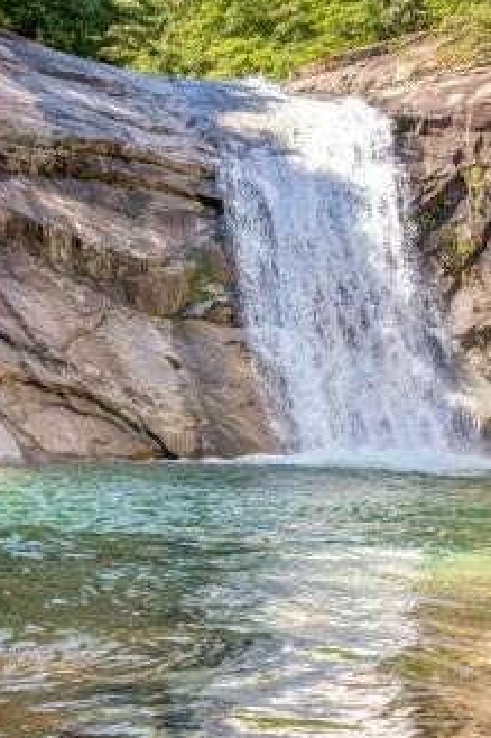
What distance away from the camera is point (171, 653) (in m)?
5.33

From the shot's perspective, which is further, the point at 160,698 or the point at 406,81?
the point at 406,81

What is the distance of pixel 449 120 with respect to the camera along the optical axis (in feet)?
73.7

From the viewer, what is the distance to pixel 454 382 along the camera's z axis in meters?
20.9

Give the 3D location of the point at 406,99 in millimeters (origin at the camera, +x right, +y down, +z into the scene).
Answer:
(3648, -6086, 23803)

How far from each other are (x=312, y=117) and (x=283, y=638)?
19.9 m

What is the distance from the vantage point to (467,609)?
6.33 meters

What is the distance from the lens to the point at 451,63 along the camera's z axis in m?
25.3

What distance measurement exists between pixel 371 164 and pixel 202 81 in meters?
5.55

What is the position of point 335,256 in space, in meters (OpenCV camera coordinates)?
(1.82, -2.28, 21.60)

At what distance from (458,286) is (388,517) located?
11.9 meters

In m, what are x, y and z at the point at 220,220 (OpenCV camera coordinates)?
(-0.47, -2.85, 20.52)

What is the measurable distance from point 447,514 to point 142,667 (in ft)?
21.3

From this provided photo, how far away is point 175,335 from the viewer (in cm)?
1891

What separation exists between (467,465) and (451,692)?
14.1 metres

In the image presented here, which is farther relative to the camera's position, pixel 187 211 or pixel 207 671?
pixel 187 211

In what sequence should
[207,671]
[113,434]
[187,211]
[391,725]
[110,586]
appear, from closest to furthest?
[391,725]
[207,671]
[110,586]
[113,434]
[187,211]

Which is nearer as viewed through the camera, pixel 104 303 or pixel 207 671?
pixel 207 671

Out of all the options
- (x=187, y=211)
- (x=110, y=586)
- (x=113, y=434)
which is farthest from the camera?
(x=187, y=211)

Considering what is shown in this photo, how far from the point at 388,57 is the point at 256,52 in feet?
37.5

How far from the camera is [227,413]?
60.4ft

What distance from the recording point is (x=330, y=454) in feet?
62.1

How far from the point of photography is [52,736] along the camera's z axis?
13.3ft
